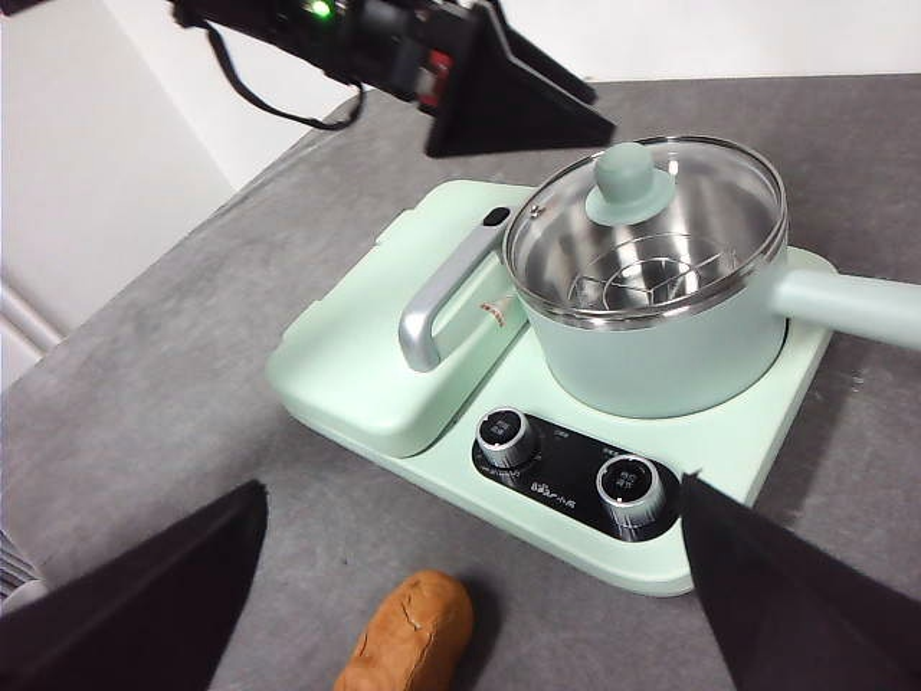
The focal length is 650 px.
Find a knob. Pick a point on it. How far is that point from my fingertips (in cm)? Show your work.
Where the fingertips would meet: at (477, 499), depth ≈ 12.3 cm
Knob: at (628, 482), depth ≈ 34.3 cm
Ahead = object depth - fingertip depth = 34.3 - 12.3 = 22.0 cm
Right of the fingertips ≈ 8.1 cm
Down from the fingertips ≈ 4.4 cm
Total distance = √(ahead² + right² + down²) = √(22.0² + 8.1² + 4.4²) = 23.9 cm
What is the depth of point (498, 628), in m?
0.39
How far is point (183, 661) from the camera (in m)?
0.09
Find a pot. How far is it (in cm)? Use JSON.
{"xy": [682, 324], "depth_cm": 32.9}
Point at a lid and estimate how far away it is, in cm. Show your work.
Location: (654, 229)
Opposite edges: (509, 270), (783, 192)
Size in the image = √((783 - 509)² + (270 - 192)²) = 285 px
True size ≈ 15.2 cm
Distance from the camera = focal length × true size / size in the image = 650 × 15.2 / 285 = 34.7 cm
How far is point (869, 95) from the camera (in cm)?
60.8
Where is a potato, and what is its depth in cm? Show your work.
Location: (413, 639)
Opposite edges: (370, 622), (453, 666)
Size in the image = √((453 - 370)² + (666 - 622)²) = 94 px
True size ≈ 5.3 cm
Distance from the camera = focal length × true size / size in the image = 650 × 5.3 / 94 = 36.6 cm
